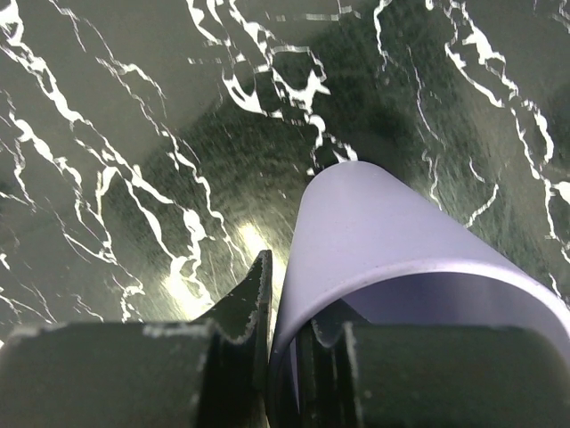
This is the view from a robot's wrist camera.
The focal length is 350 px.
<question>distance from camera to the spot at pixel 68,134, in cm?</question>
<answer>22.2 cm</answer>
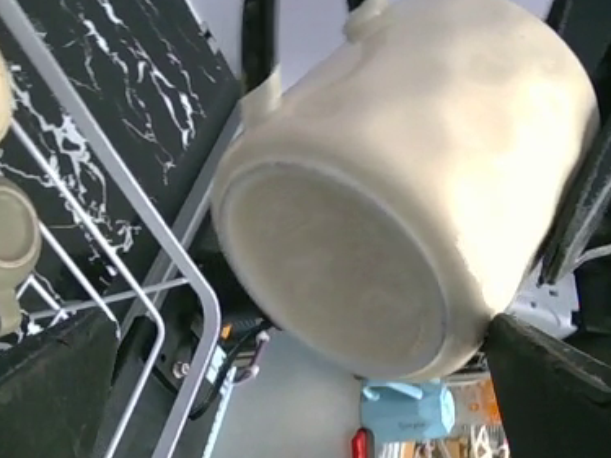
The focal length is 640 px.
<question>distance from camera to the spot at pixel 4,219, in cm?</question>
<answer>29.8 cm</answer>
